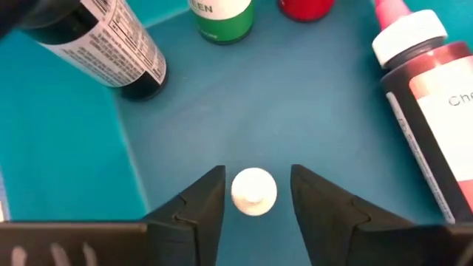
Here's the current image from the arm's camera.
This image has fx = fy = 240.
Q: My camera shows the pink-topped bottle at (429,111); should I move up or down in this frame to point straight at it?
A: up
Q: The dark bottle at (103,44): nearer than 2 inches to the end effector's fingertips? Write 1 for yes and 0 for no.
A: 0
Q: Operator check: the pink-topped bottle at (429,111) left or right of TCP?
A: right
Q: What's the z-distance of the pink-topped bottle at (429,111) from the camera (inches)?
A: 4.0
